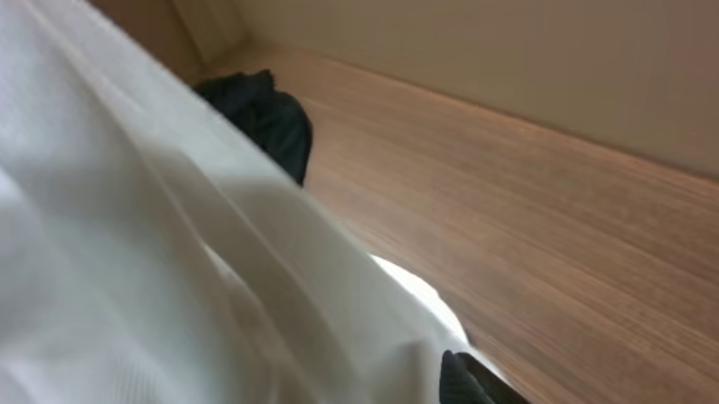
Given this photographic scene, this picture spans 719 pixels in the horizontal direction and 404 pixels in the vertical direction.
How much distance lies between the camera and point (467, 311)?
38.5 cm

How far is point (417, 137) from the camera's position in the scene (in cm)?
55.5

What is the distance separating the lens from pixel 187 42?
894mm

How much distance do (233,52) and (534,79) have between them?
62.4cm

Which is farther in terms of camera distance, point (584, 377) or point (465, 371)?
point (584, 377)

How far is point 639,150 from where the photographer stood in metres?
0.442

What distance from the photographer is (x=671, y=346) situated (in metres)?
0.326

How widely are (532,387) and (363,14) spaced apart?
18.87 inches

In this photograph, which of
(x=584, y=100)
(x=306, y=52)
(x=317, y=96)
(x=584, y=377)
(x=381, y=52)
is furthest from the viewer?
(x=306, y=52)

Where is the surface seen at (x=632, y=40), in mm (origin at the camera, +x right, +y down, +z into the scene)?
(213, -126, 370)

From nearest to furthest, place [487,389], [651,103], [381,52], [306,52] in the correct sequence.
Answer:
[487,389], [651,103], [381,52], [306,52]

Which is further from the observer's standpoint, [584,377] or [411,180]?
[411,180]

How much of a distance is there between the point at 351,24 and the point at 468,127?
23.3 centimetres

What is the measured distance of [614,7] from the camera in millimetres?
362

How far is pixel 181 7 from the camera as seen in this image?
858mm

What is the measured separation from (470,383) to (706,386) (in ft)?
1.040

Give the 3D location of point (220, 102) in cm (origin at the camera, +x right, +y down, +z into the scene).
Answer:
(-22.1, -15.8, 72.4)

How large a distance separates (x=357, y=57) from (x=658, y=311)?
50.8cm

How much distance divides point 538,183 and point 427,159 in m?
0.123

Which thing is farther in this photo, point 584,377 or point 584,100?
point 584,100

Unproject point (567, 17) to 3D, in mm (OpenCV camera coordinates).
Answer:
(174, -155, 396)

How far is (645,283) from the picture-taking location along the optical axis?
1.183ft

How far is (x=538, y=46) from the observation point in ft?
1.444
